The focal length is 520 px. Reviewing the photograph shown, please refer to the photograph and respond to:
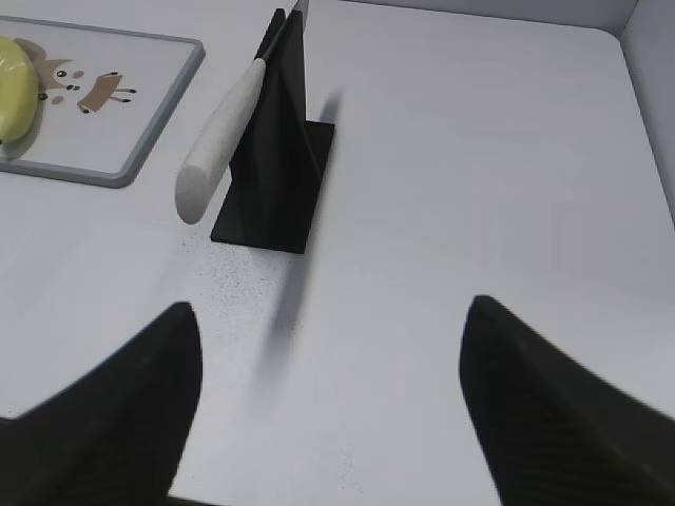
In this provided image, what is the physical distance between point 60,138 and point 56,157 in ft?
0.082

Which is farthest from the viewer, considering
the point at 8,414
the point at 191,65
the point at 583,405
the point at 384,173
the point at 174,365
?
the point at 191,65

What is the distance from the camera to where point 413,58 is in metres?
0.584

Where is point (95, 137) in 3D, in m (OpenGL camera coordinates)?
(-0.229, 0.090, -0.488)

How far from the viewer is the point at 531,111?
532 mm

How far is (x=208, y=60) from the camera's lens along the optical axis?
0.573 meters

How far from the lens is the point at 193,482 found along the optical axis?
317 mm

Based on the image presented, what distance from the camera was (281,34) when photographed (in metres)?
0.392

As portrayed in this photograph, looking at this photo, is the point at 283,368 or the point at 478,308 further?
the point at 283,368

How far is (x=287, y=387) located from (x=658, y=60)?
49.3cm

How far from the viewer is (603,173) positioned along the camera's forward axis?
479 millimetres

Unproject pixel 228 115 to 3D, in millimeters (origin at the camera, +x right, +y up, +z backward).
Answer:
(-65, 69, -304)

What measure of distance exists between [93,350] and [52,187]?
17.2cm

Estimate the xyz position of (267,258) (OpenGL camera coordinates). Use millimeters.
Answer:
(-58, -20, -416)

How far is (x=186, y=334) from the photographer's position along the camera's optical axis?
0.347 ft

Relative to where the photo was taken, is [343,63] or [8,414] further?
[343,63]

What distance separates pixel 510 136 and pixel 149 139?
0.348 metres

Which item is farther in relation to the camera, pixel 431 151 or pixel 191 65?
pixel 191 65

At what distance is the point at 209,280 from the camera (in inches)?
15.85

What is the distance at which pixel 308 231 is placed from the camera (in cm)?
43.1

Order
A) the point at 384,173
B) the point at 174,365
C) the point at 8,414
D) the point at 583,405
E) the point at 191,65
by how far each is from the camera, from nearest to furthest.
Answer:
1. the point at 583,405
2. the point at 174,365
3. the point at 8,414
4. the point at 384,173
5. the point at 191,65

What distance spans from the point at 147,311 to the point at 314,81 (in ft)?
0.991

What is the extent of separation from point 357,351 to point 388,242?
10.0 centimetres
